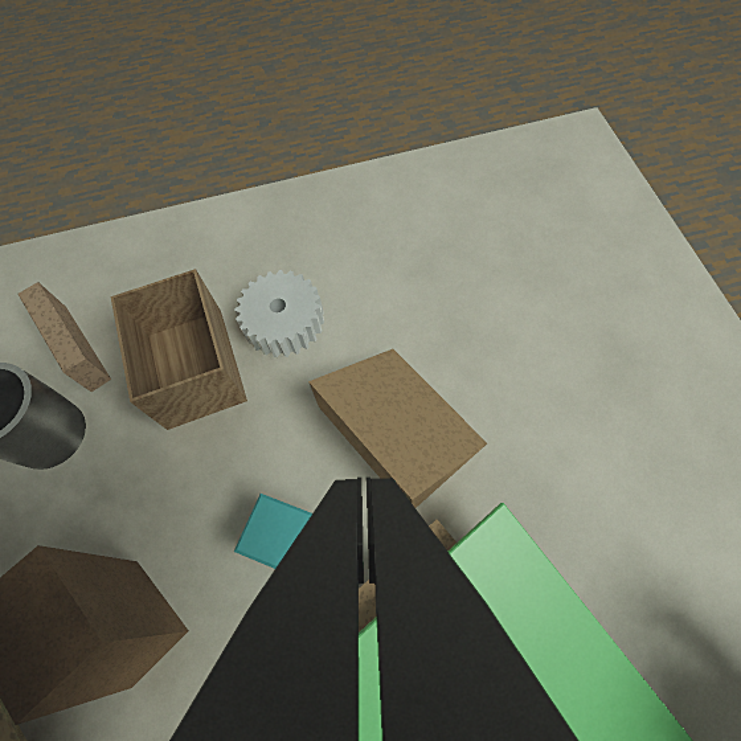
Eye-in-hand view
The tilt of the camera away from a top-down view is 25 deg.
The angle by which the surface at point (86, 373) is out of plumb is 0 deg.
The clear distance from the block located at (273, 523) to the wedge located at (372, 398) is 0.04 m.
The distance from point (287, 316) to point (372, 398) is 0.08 m.
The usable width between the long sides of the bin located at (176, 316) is 0.05 m.
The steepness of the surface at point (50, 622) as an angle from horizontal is 0 deg.
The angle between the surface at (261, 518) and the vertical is 90 deg.
